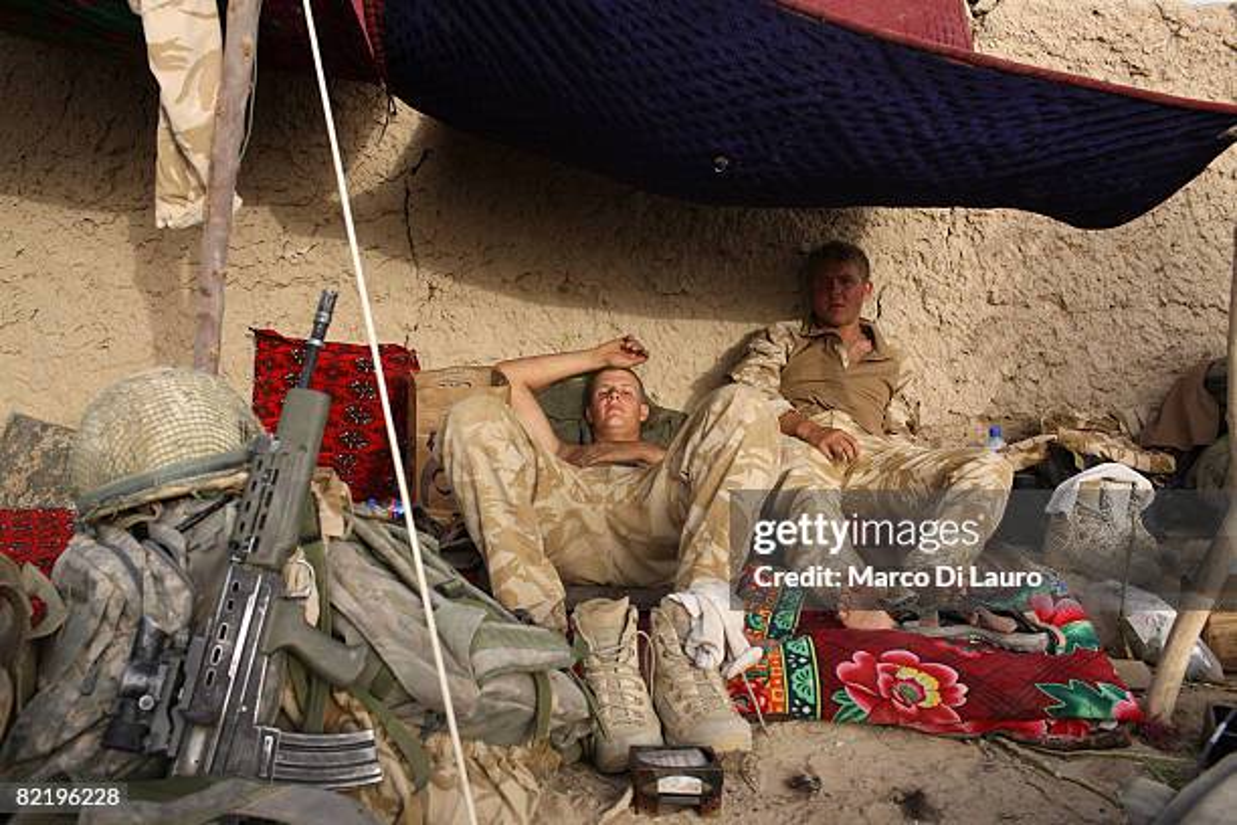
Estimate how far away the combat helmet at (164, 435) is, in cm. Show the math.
Edges: (68, 478), (262, 426)
True size ~ 33.0 cm
Apparent size = sqrt((262 - 68)**2 + (478 - 426)**2) = 201 px
Focal length ~ 1010 px
Distance = focal length * true size / apparent size = 1010 * 33.0 / 201 = 165.8 cm
